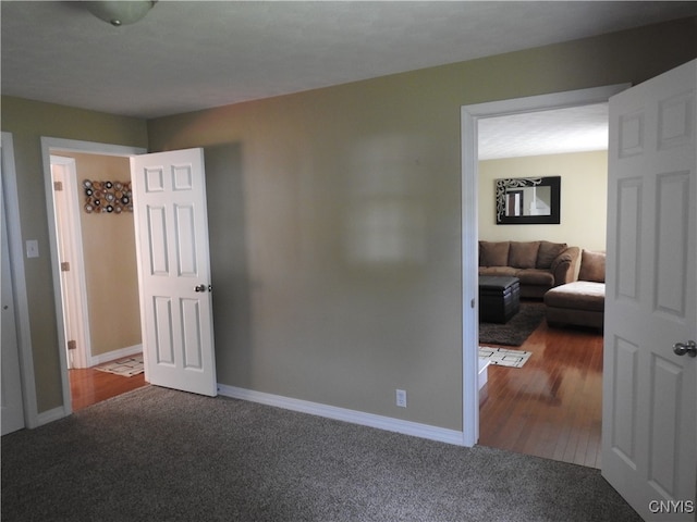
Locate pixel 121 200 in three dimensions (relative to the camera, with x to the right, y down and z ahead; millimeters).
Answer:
(-2446, -651, 5012)

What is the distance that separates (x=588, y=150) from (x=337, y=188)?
18.8 feet

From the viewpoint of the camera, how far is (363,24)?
214 cm

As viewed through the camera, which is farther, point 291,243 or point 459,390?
point 291,243

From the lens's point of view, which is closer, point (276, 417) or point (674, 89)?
point (674, 89)

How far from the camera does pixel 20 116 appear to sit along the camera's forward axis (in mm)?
3234

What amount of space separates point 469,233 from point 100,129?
9.94 feet

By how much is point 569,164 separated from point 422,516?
22.2 feet

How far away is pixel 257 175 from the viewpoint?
354cm

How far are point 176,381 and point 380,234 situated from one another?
2.23 m

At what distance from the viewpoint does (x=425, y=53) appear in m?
2.57

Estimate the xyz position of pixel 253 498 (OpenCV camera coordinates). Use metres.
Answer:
(-0.49, 1.23, 2.40)

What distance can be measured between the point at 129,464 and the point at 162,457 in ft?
0.61

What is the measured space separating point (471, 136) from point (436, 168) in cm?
27

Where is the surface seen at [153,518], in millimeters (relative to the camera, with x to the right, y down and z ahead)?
(-951, 1253, 2264)

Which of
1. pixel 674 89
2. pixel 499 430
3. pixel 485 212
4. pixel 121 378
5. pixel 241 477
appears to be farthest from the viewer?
pixel 485 212

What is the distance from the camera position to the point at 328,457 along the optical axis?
281cm

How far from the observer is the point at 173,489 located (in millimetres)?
2496

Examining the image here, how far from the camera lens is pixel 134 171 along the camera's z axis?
13.0ft

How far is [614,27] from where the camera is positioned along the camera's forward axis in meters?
2.27

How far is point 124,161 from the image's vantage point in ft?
16.3

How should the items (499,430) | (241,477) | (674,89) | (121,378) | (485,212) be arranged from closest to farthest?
(674,89) < (241,477) < (499,430) < (121,378) < (485,212)

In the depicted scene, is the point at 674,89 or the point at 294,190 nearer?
the point at 674,89
